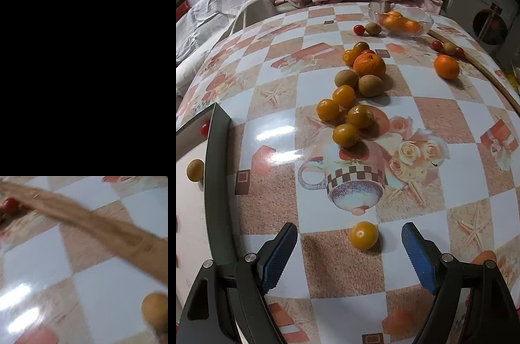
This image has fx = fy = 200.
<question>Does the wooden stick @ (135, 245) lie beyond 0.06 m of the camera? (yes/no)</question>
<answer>Yes.</answer>
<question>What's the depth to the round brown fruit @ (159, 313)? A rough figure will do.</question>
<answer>It's about 0.11 m away.</answer>
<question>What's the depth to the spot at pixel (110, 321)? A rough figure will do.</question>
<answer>Roughly 0.13 m from the viewpoint.</answer>
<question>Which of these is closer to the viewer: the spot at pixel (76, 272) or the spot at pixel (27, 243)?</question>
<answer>The nearer one is the spot at pixel (76, 272).</answer>
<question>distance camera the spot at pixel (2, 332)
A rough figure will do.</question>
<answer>About 0.16 m from the camera.</answer>
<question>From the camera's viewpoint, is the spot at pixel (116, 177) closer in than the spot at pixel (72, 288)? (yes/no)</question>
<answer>No.</answer>
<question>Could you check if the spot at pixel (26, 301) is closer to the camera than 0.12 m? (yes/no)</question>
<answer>No.</answer>
